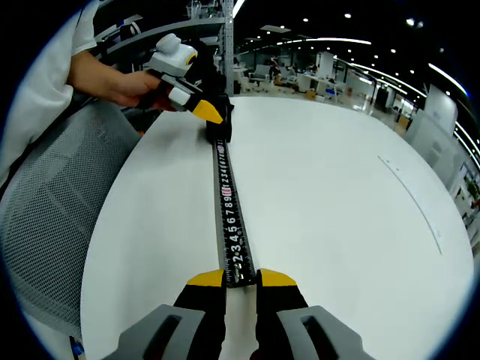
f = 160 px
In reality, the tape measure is 1.0 inches wide.
